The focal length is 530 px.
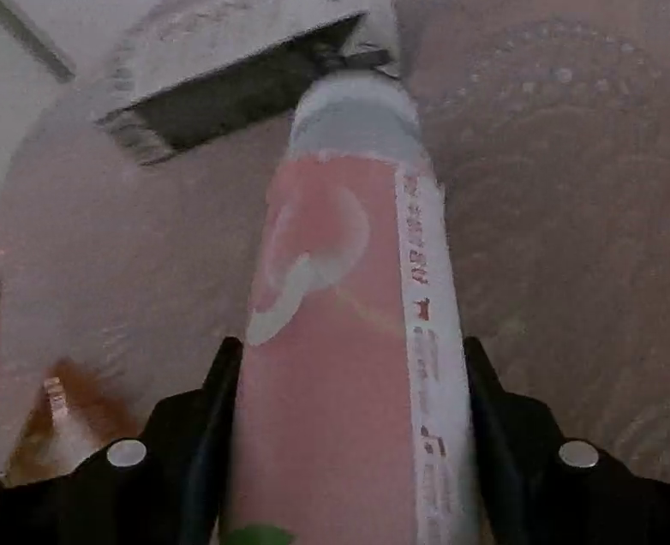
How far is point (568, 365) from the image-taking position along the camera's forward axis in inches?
5.26

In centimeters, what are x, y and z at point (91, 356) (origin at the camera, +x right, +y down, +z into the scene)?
(-10.6, 3.8, 21.1)

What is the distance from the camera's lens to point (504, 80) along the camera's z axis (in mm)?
178

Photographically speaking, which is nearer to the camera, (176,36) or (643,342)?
(643,342)

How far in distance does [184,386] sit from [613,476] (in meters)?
0.149

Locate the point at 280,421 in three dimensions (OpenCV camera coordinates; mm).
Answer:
(-10, 27, 92)

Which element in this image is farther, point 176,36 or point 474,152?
point 176,36

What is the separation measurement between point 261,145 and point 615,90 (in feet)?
0.463

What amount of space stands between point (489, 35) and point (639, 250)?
0.352ft

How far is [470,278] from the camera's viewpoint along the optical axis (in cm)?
15.6

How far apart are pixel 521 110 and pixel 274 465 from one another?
0.144 m

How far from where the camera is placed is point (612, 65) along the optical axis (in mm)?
161

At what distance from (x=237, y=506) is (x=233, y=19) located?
0.189 m

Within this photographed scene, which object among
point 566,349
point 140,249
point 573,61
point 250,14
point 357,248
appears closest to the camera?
point 357,248

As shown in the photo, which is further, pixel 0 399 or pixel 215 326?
pixel 0 399

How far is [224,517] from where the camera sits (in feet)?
0.283

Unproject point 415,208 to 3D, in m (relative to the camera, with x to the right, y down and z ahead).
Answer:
(0.019, -0.015, 0.125)

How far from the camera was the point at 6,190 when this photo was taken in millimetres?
307

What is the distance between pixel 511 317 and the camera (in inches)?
5.74

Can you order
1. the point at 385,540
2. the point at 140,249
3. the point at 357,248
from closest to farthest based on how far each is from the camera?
the point at 385,540 < the point at 357,248 < the point at 140,249

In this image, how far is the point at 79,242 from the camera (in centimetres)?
24.5

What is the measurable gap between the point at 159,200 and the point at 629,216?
0.191 meters

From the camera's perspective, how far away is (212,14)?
21.0cm
